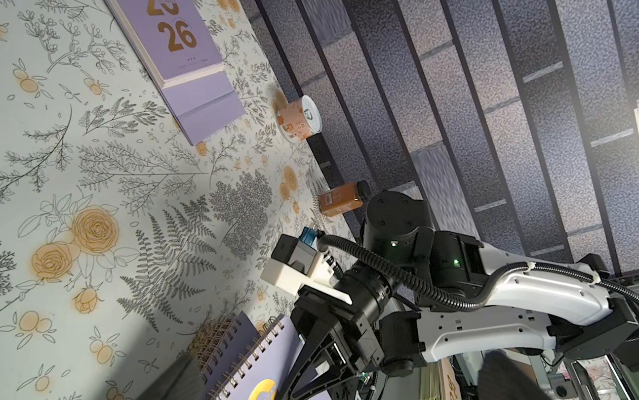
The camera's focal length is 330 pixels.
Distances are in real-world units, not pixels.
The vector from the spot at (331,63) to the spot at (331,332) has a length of 57.1 cm.
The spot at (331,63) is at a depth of 72.9 cm.
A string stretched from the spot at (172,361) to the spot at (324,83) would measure 59.2 cm.
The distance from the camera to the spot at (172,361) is 34.4 cm.
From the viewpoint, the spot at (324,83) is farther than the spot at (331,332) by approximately 42.5 cm.
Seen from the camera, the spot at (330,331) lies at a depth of 32.8 cm.
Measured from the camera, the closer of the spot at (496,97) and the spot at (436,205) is the spot at (496,97).
